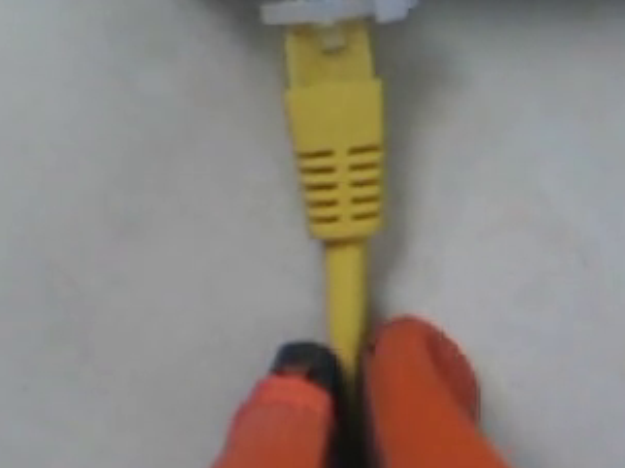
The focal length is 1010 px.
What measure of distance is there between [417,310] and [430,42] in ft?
0.113

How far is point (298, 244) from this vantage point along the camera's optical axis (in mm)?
129

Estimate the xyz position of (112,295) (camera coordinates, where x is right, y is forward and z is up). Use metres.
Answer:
(-0.025, 0.129, -0.008)

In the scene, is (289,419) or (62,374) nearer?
(289,419)

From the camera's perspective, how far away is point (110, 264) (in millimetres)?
129

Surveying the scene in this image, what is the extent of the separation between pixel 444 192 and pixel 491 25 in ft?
0.074

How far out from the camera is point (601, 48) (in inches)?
5.10

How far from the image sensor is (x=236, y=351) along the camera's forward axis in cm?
12.9

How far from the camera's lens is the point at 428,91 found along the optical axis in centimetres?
12.9

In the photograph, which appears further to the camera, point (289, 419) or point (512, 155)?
point (512, 155)

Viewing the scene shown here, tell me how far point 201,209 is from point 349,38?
0.031 metres

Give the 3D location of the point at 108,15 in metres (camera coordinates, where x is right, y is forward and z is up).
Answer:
(-0.026, 0.127, 0.028)

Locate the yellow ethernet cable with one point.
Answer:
(341, 139)

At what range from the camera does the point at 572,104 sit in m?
0.130

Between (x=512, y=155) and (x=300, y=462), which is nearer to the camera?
(x=300, y=462)

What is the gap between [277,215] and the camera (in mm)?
129

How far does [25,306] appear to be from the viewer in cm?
12.8

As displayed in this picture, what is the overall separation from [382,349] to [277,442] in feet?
0.073
